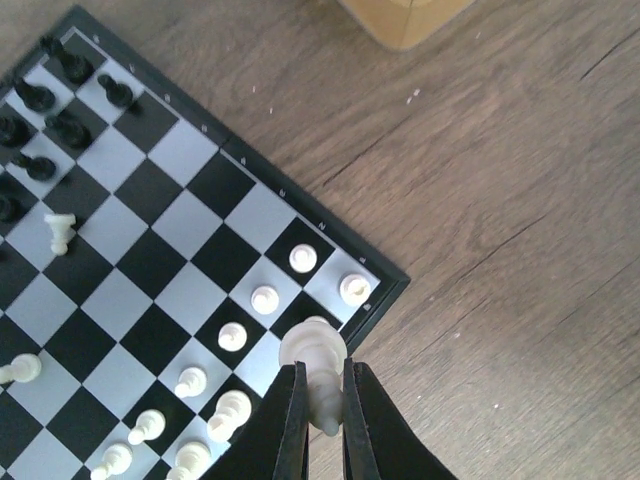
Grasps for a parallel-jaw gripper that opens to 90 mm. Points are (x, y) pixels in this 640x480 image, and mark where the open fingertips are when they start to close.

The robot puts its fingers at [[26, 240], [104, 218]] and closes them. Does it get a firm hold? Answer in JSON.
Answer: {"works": true}

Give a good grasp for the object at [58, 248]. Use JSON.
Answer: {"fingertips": [[28, 225], [102, 234]]}

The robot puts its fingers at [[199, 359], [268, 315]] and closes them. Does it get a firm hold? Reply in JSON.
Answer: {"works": false, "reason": "blocked"}

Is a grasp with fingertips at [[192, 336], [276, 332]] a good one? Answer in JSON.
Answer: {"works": true}

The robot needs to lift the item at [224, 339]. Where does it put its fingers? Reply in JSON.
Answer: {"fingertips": [[201, 341], [267, 330]]}

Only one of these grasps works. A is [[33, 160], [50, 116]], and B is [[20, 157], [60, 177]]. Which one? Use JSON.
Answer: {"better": "B", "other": "finger_hits_object"}

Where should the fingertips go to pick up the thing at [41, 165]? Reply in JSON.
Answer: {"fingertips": [[31, 189], [46, 144]]}

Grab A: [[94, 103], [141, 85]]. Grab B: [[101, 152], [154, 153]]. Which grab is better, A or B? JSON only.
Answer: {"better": "A", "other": "misses"}

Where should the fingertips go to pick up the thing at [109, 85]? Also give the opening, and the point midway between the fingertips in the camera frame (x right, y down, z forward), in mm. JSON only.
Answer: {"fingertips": [[110, 72], [127, 114]], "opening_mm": 31, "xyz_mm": [-128, -94, 242]}

